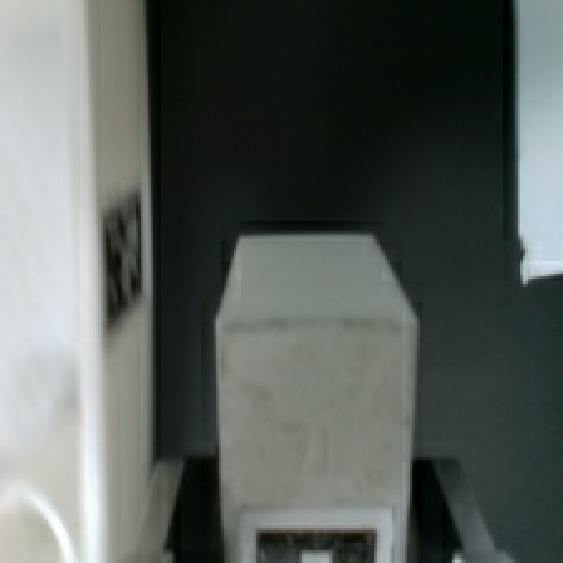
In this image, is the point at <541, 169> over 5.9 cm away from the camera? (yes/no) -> Yes
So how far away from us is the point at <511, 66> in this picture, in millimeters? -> Roughly 112 mm
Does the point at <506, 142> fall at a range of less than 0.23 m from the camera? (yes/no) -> Yes
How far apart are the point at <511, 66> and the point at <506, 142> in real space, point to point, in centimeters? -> Roughly 1.2 cm
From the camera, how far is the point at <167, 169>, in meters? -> Roughly 0.129 m
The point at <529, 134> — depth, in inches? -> Roughly 4.5 in
